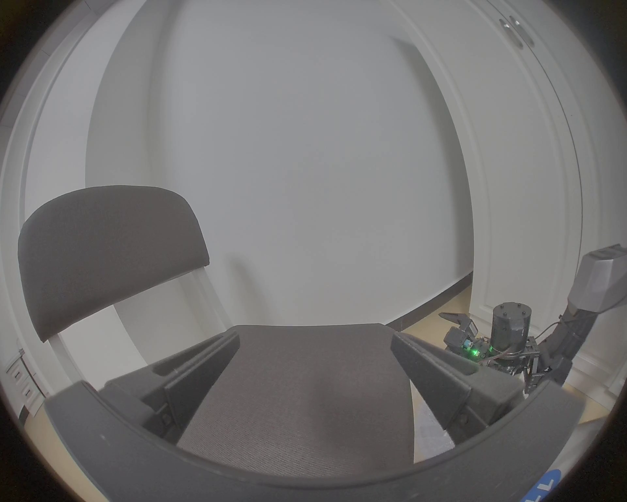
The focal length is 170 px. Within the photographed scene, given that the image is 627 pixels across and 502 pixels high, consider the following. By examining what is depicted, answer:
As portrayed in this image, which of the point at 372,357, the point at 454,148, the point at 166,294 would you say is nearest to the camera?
the point at 372,357

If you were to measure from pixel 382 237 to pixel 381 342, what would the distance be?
47.3 centimetres

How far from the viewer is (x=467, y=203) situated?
0.718 metres

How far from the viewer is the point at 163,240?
9.96 inches

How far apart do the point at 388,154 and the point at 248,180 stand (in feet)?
1.737

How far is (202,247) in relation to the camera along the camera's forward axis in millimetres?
342

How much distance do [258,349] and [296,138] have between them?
60.1cm

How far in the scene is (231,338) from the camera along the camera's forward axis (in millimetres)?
86

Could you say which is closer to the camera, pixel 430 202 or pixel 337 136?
pixel 337 136

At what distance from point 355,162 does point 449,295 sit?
869 millimetres

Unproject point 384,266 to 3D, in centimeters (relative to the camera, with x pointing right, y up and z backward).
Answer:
(27.8, -6.2, -64.7)

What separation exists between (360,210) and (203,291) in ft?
1.785

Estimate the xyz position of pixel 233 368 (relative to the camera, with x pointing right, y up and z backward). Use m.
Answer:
(-0.131, -0.189, -0.223)

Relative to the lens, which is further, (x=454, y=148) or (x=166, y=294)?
(x=454, y=148)

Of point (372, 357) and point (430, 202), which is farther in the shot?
point (430, 202)

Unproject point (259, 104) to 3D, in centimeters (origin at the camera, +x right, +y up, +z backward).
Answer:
(-19.1, 50.4, -45.0)

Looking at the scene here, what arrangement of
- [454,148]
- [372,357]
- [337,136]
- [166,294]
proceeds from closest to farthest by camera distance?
[372,357], [166,294], [337,136], [454,148]

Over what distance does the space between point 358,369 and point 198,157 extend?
0.680 metres

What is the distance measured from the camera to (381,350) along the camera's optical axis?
20.6 cm

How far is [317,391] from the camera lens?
16.4cm

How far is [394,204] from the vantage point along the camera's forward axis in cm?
61.6

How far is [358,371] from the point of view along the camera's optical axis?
18.1 cm

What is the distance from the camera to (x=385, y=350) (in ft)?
0.669
